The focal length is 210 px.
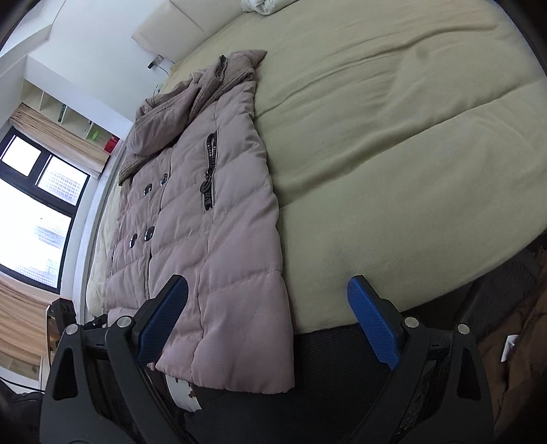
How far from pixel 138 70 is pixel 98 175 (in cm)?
154.8

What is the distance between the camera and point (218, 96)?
0.41 metres

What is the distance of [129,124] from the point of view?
1880 mm

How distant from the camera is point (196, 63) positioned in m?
1.07

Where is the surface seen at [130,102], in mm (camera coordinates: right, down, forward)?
(-1719, -1465, 1851)

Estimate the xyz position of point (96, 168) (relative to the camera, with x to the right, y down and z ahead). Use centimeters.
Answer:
(-238.7, -73.4, 208.7)

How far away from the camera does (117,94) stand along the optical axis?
1691 millimetres

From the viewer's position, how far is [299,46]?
0.40 m

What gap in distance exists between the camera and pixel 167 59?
1420 millimetres

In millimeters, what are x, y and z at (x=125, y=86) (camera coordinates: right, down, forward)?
(-1686, -1588, 1638)

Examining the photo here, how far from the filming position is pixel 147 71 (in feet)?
5.13

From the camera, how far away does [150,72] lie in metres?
1.59

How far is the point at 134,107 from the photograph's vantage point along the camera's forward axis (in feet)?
6.39
